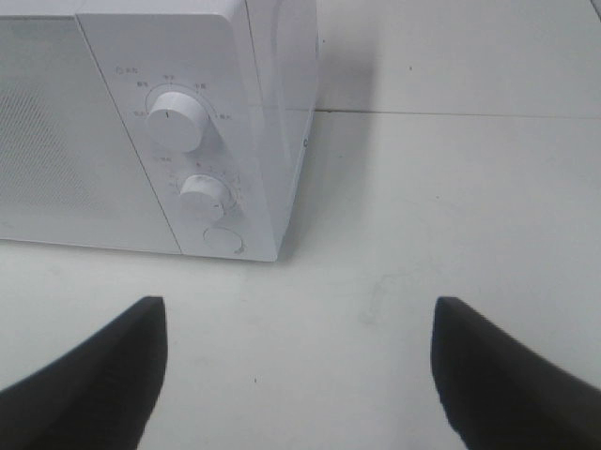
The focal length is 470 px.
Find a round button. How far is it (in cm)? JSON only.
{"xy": [178, 119], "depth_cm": 29.8}
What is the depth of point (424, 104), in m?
0.596
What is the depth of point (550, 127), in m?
0.557
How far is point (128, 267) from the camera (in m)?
0.462
